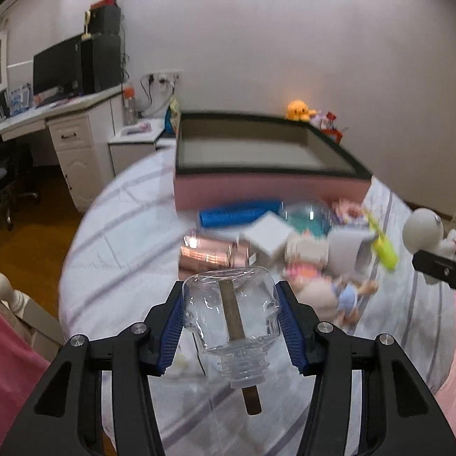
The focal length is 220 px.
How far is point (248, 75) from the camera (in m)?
1.09
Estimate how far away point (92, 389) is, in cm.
4.7
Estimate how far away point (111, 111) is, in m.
0.96
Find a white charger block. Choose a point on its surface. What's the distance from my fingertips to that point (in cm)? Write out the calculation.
Where the fingertips would meet: pixel (229, 287), depth: about 13.1 cm
White charger block: pixel (268, 233), depth: about 21.3 cm
Ahead = object depth - fingertip depth = 21.3 - 13.1 = 8.2 cm
Right of the fingertips: about 3.9 cm
Down from the fingertips: about -3.2 cm
Distance = sqrt(ahead^2 + right^2 + down^2) = sqrt(8.2^2 + 3.9^2 + (-3.2)^2) = 9.6 cm
